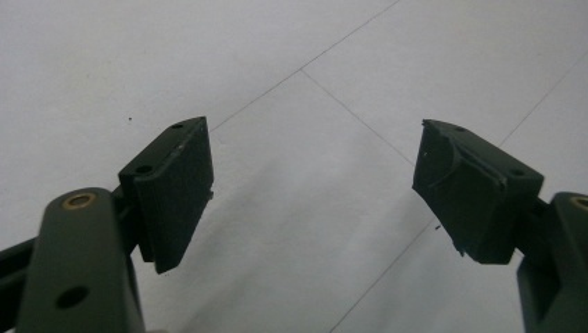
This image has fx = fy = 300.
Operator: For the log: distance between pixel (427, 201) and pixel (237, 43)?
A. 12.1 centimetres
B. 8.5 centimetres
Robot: A
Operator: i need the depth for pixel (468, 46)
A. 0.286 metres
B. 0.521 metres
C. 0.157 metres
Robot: C
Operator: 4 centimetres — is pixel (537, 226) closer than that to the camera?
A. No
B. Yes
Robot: A
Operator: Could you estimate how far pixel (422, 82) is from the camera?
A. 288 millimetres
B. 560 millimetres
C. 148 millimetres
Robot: C
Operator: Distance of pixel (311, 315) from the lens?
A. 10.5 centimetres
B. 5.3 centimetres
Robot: A
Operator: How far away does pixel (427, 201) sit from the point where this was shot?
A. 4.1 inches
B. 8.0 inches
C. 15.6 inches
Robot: A
